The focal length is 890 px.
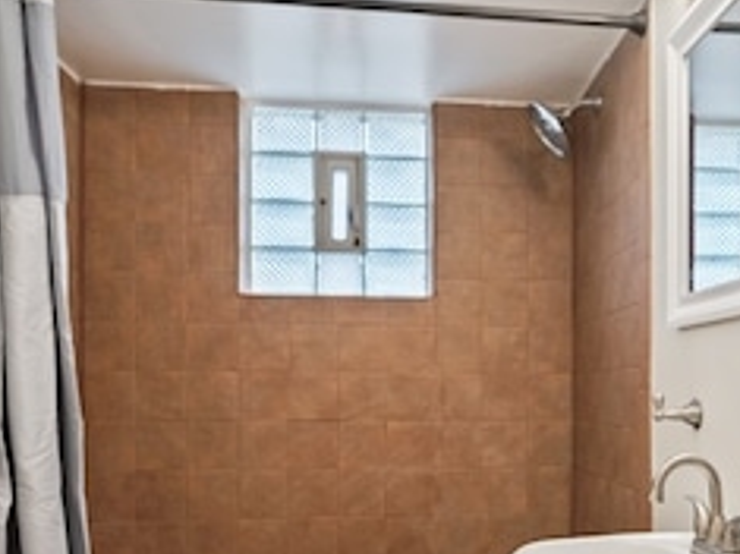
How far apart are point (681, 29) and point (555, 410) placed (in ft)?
4.49

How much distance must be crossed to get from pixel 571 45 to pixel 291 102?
947 millimetres

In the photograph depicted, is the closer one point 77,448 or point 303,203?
point 77,448

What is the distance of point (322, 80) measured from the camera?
9.32 feet

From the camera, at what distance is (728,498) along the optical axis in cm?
152

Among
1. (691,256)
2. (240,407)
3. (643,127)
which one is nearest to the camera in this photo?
(691,256)

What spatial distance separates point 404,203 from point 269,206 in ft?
1.43

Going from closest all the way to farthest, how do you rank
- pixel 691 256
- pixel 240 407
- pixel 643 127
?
1. pixel 691 256
2. pixel 643 127
3. pixel 240 407

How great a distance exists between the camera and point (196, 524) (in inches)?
109

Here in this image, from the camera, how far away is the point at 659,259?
78.0 inches

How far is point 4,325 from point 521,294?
5.21 feet

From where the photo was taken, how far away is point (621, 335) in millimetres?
2286

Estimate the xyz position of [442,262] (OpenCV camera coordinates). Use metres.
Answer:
(0.25, -0.04, 2.92)

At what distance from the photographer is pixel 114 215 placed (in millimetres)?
2899

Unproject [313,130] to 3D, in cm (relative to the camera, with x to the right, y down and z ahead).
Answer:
(-16, -46, 305)

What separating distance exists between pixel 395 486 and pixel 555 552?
1424mm

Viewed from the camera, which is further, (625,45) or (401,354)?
(401,354)

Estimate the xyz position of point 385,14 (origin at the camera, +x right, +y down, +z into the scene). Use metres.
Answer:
(0.06, -0.63, 2.31)

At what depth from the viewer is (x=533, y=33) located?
2.42 m

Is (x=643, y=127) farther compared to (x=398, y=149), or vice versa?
(x=398, y=149)

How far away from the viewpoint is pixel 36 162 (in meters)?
1.92

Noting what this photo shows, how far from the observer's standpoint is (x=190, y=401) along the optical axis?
2.83m

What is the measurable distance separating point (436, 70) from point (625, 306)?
0.93 meters
